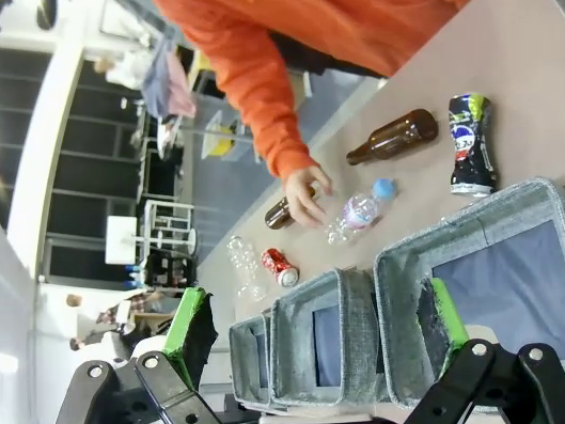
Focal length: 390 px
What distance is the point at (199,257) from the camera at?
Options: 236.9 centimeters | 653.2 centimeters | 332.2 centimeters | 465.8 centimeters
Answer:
465.8 centimeters
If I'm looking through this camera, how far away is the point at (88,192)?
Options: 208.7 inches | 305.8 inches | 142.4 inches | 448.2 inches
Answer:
208.7 inches
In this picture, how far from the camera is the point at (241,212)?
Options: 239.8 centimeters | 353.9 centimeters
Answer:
353.9 centimeters
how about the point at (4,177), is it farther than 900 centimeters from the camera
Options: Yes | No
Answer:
No
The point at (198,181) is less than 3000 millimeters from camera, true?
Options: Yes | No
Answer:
No
